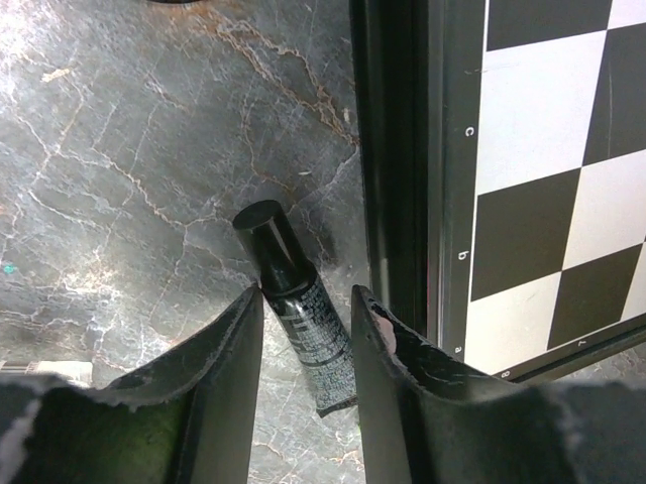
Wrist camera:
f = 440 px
Work out whether the point at (13,171) or the point at (380,153) is the more distant one. Answer: Ranking the point at (13,171) and the point at (380,153) by depth, the farther comes out as the point at (380,153).
How far off is the small black cosmetic tube at (300,323) from whoever took this picture? Answer: The z-distance from the camera to the small black cosmetic tube at (300,323) is 14.0 cm.
i need the depth for the point at (293,77) Answer: The range from the camera to the point at (293,77) is 12.4 cm.
